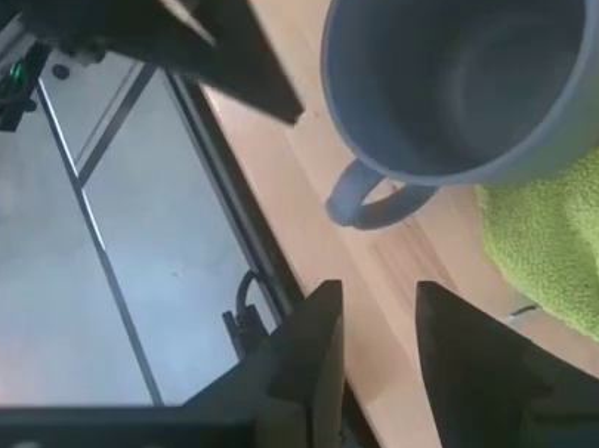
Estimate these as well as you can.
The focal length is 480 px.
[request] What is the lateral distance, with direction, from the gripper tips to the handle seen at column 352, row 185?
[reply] left by 0.6 centimeters
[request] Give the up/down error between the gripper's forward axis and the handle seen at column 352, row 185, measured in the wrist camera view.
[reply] up by 0.5 centimeters
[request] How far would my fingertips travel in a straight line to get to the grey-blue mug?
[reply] 16.0 centimeters
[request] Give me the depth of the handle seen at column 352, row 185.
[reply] 18.1 centimeters
